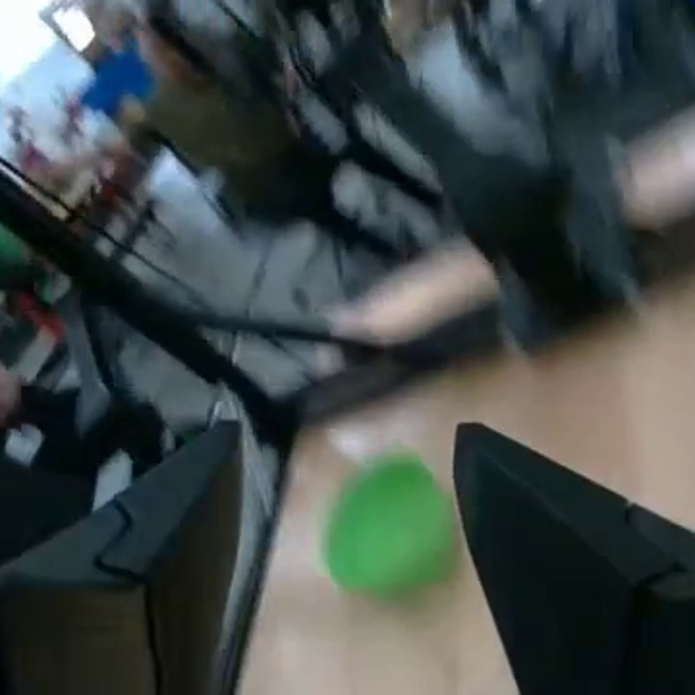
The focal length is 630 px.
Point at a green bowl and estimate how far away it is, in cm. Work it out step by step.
Pixel: (387, 522)
Endpoints: (383, 453), (394, 599)
Span in pixels = sqrt((394 - 383)**2 + (599 - 453)**2) = 146 px
Real span ~ 11.8 cm
Distance = focal length * real span / span in pixels = 630 * 11.8 / 146 = 50.9 cm
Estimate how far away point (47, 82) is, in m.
4.25
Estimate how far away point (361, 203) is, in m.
2.99
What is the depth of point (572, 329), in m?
0.53
